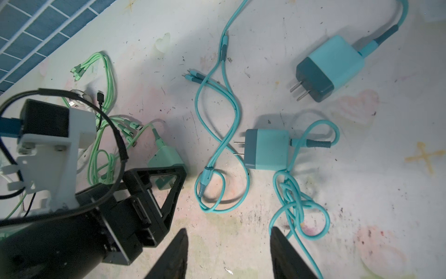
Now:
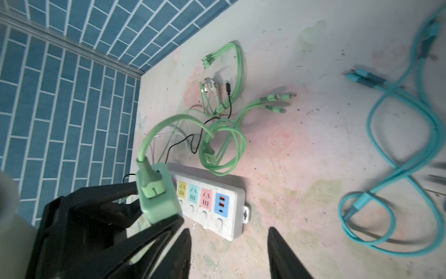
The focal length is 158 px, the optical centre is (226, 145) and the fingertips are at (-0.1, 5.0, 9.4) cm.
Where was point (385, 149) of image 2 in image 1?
[215, 130]
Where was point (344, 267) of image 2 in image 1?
[207, 239]
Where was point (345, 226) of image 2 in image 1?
[200, 202]
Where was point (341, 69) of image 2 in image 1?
[182, 72]
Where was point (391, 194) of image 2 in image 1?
[223, 164]
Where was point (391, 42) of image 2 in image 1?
[209, 50]
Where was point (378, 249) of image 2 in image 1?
[219, 211]
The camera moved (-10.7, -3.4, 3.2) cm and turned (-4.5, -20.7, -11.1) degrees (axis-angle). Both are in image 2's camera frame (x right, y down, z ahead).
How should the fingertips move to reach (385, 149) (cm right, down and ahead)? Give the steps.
In image 1: (215, 130)
Lens distortion: small
With the camera's turn undone = (215, 130) rotated by (4.5, 20.7, 11.1) degrees = (278, 120)
Parallax in x = 278 - 385 = -107 px
Pixels from centre = 278 - 226 = 52 px
Depth = (focal length * move right - pixels from centre * move ahead) / parallax = (158 * (-10.7) - 52 * 3.2) / (-107) = (-1690.6 - 166.4) / (-107) = -1857 / (-107) = 17.4 cm
Right of the camera = (x - centre x) * depth / focal length = (385 - 226) * 17.4 / 158 = 17.5 cm
Down from the camera = (y - centre y) * depth / focal length = (149 - 145) * 17.4 / 158 = 0.4 cm
Offset = (right, down, depth) - fingertips = (17.5, 0.4, 17.4) - (-0.1, 5.0, 9.4) = (17.6, -4.6, 8.0) cm
Is that point where the fingertips would close? no
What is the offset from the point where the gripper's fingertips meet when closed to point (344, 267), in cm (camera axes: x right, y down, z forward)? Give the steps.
In image 1: (207, 239)
Lens distortion: small
With the camera's turn undone = (207, 239) rotated by (4.5, 20.7, 11.1) degrees = (248, 223)
Parallax in x = 248 - 344 = -96 px
Pixels from centre = 248 - 226 = 22 px
Depth = (focal length * move right - pixels from centre * move ahead) / parallax = (158 * (-10.7) - 22 * 3.2) / (-96) = (-1690.6 - 70.4) / (-96) = -1761 / (-96) = 18.3 cm
Right of the camera ≈ 13.7 cm
Down from the camera ≈ 13.3 cm
Offset = (right, down, depth) - fingertips = (13.7, 13.3, 18.3) - (-0.1, 5.0, 9.4) = (13.8, 8.3, 8.9) cm
Is that point where the fingertips would close? no
